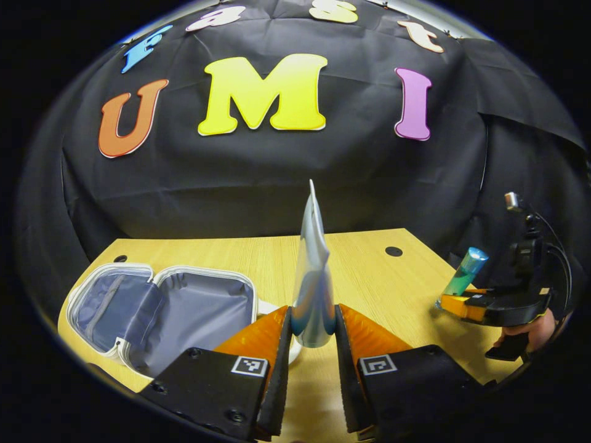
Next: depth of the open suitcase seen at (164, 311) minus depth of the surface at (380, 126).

about -19.7 centimetres

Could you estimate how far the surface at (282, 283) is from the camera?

about 41.1 centimetres

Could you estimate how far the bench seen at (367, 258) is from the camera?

about 48.3 centimetres

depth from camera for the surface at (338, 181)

about 54.0 centimetres

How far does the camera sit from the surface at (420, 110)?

about 43.8 centimetres

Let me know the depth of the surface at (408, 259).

about 46.0 centimetres

